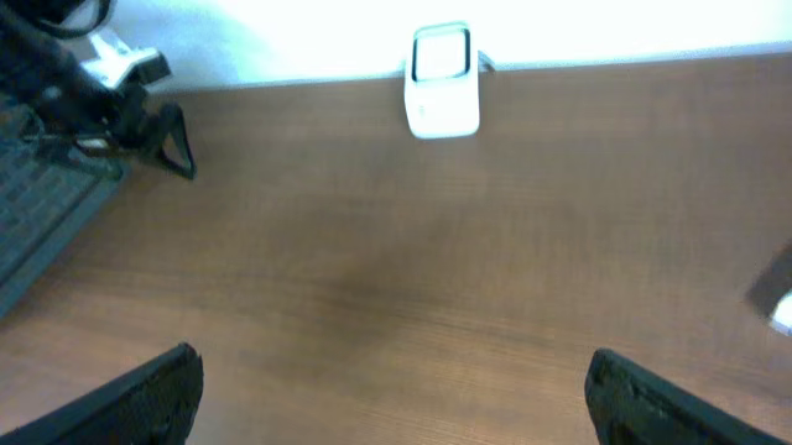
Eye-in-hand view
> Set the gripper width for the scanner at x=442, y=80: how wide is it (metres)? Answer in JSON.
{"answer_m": 0.090}
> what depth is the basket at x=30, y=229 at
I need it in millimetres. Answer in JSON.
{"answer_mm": 535}
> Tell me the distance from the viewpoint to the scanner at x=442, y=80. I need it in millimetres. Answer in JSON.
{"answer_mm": 490}
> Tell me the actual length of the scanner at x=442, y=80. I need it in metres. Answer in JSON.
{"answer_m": 0.147}
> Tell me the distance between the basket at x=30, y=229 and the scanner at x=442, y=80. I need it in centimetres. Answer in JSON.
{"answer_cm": 58.0}
